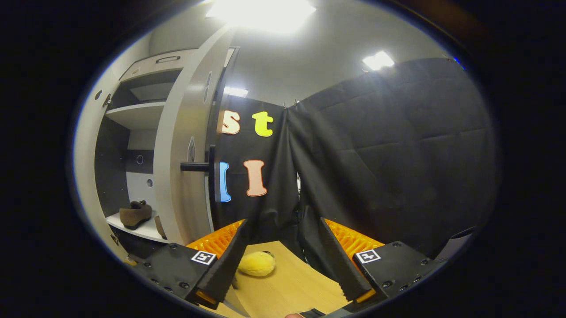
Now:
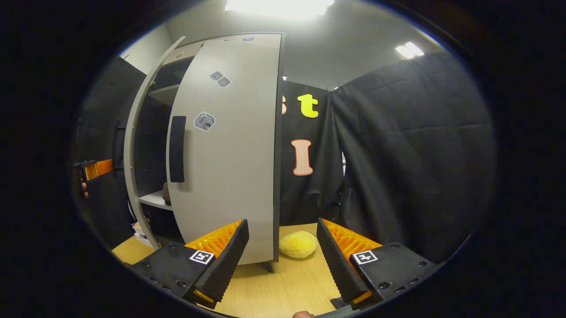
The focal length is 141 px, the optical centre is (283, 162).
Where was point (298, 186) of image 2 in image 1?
[253, 206]
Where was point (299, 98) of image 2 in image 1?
[253, 116]
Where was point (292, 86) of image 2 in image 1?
[248, 103]
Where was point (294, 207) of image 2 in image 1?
[252, 226]
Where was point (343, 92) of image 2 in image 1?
[299, 109]
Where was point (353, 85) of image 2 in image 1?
[309, 102]
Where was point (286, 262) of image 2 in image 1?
[248, 280]
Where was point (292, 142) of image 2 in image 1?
[245, 163]
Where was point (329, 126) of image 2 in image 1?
[283, 145]
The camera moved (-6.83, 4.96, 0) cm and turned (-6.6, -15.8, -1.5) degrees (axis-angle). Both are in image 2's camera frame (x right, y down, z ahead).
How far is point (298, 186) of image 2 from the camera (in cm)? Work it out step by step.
Match in image 1: (253, 206)
Lens distortion: too large to triangulate
Estimated depth ≈ 112.9 cm
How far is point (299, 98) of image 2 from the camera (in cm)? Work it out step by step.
Match in image 1: (253, 116)
Lens distortion: too large to triangulate
Estimated depth ≈ 116.5 cm
